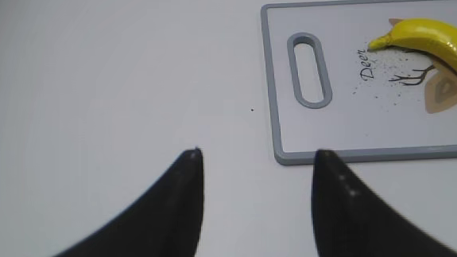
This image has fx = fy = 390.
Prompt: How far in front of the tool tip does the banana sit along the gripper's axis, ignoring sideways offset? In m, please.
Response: 0.324 m

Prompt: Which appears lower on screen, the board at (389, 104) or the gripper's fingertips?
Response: the gripper's fingertips

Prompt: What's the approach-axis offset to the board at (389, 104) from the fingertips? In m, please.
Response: 0.276 m

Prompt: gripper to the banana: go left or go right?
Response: right

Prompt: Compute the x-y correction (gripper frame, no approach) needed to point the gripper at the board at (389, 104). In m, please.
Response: 0.142 m right and 0.101 m down

